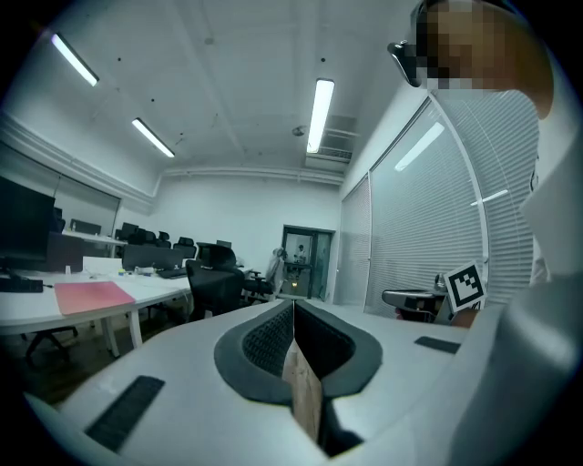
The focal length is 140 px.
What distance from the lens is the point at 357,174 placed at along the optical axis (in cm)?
203.7

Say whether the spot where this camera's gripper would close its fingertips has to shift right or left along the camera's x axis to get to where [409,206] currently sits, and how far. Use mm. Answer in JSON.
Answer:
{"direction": "right", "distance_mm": 948}

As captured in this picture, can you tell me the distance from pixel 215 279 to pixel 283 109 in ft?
9.013

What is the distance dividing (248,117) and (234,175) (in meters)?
1.455

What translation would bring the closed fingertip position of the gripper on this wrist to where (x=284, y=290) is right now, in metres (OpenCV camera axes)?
(-0.203, 1.388, 3.067)

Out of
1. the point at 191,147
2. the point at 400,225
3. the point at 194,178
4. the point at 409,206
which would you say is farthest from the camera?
the point at 194,178

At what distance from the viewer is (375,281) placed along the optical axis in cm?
127.7

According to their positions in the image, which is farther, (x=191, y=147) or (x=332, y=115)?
(x=191, y=147)

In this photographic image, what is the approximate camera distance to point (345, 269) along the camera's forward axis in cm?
217.3

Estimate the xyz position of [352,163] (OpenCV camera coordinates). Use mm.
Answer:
(1105, -1278, 2286)

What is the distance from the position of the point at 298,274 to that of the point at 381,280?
223.9cm

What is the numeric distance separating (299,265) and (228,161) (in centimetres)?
320.4

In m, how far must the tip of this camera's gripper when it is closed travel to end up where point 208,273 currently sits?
1.023

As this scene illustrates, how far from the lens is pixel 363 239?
5.625 ft

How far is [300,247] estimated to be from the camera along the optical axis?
327.5cm

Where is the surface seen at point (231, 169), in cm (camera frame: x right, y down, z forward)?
(-139.2, -142.3, 283.3)

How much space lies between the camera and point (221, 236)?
2.962m

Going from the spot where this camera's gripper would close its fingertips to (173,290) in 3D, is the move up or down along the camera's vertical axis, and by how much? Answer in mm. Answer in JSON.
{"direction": "down", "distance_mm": 393}

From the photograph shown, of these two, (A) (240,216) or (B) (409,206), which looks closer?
(B) (409,206)

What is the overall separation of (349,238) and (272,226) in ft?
5.381

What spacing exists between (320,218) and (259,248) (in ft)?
4.992

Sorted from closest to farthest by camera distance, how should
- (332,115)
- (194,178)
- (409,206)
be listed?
(409,206), (332,115), (194,178)

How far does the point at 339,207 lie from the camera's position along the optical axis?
3.010 meters

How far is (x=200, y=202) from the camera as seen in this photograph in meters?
3.062

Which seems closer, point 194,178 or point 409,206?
point 409,206

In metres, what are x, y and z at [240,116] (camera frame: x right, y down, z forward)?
(-0.975, -2.188, 2.039)

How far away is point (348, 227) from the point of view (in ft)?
7.567
